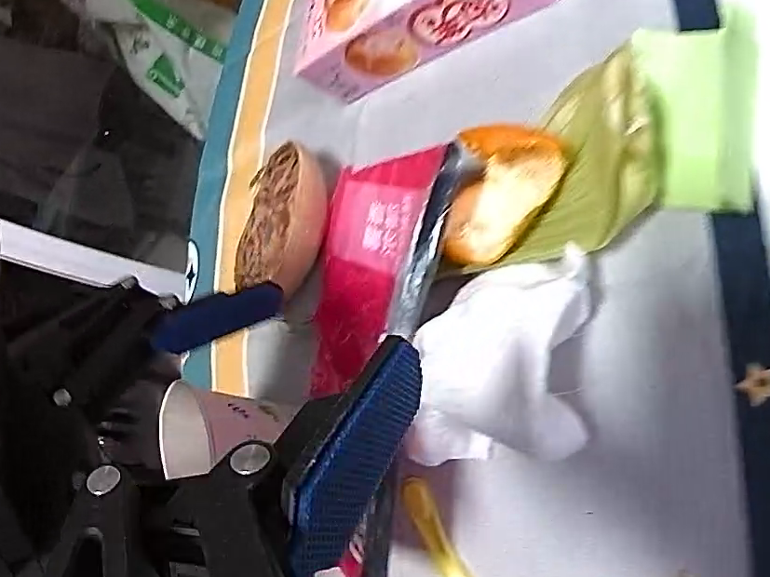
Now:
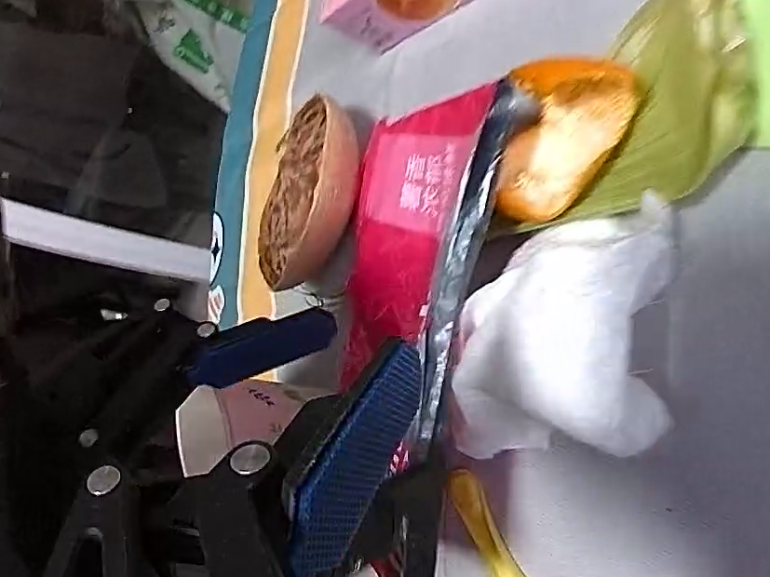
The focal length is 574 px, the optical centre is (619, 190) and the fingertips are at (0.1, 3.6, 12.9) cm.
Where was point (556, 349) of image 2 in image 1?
[493, 373]
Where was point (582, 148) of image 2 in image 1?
[517, 203]
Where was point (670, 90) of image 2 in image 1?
[593, 156]
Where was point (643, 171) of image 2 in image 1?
[567, 225]
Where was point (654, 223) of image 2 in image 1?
[571, 270]
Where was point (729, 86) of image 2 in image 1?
[635, 159]
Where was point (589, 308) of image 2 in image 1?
[521, 339]
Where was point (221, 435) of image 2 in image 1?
[203, 441]
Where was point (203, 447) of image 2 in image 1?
[185, 452]
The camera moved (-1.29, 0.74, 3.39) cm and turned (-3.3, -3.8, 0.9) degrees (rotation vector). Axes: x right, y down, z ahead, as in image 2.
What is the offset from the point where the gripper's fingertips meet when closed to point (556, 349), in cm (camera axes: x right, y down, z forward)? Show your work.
Same point in image 1: (493, 373)
Lens distortion: too large to triangulate
Estimated depth ≈ 14.6 cm
Right of the camera ≈ -1.7 cm
Down from the camera ≈ 4.2 cm
Offset = (right, down, depth) - fingertips = (-1.7, 4.2, 14.6) - (0.1, 3.6, 12.9) = (-1.8, 0.6, 1.7) cm
Between the fingers? maybe
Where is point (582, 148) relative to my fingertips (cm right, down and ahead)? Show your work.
Same point in image 1: (517, 203)
Lens distortion: small
With the camera's turn undone = (517, 203) rotated by (3.3, 3.8, -0.9) degrees = (556, 171)
Shift in x = 556 - 582 = -26 px
Pixels from centre = 556 - 619 = -63 px
Depth = (focal length · move right - pixels from centre · move ahead) / shift = (574 · (-1.29) - (-63) · 3.39) / (-26) = (-740.46 - (-213.57)) / (-26) = -526.89 / (-26) = 20.3 cm
Right of the camera = (x - centre x) · depth / focal length = (582 - 619) · 20.3 / 574 = -1.3 cm
Down from the camera = (y - centre y) · depth / focal length = (148 - 190) · 20.3 / 574 = -1.5 cm
Offset = (right, down, depth) - fingertips = (-1.3, -1.5, 20.3) - (0.1, 3.6, 12.9) = (-1.4, -5.1, 7.4) cm
Between the fingers? no
